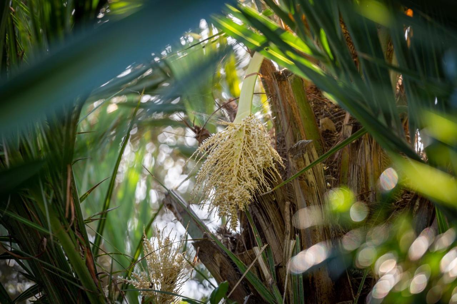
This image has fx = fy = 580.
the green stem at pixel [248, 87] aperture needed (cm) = 5
